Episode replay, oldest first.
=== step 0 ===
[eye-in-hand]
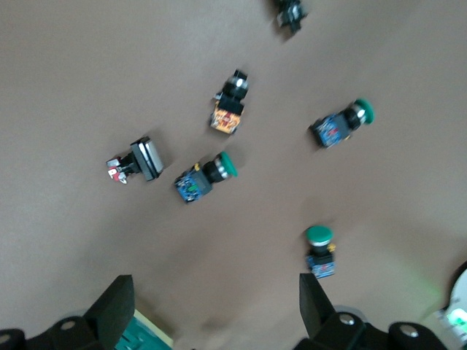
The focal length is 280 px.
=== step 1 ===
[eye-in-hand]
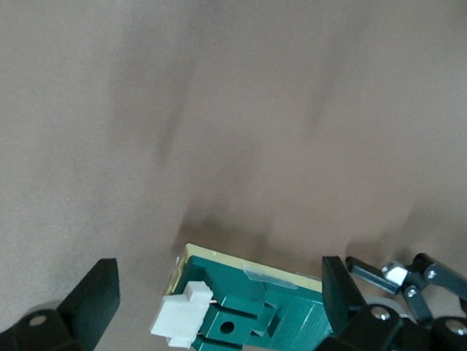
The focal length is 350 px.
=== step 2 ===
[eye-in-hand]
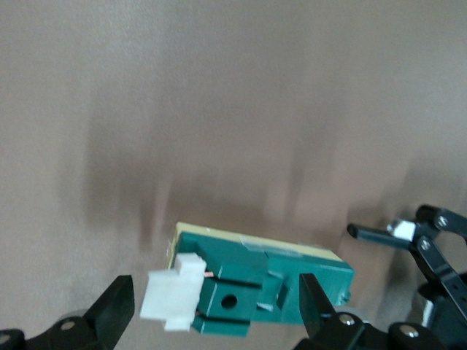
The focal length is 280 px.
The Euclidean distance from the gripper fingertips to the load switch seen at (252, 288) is 0.025 metres.
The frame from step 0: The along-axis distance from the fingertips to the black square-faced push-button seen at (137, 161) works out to 0.186 metres.
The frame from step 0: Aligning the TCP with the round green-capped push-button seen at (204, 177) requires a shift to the left.
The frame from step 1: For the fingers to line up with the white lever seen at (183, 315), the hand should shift 0.022 metres to the left.
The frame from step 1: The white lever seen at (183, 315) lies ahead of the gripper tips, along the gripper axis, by 0.021 metres.
